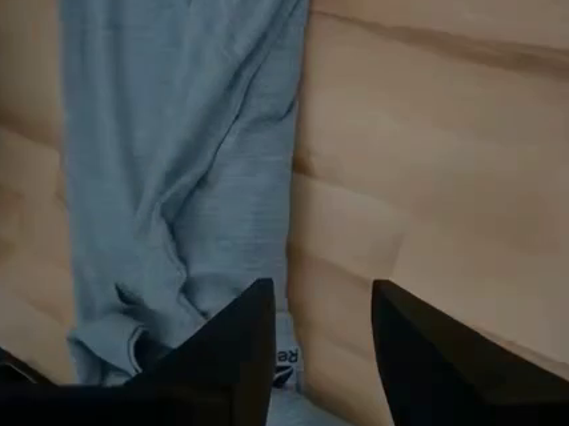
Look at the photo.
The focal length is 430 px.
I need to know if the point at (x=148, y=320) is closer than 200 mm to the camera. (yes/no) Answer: No.
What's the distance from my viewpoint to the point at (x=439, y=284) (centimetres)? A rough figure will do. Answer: Looks like 23 cm.
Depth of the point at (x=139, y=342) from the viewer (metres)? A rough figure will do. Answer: Looks like 0.31 m.
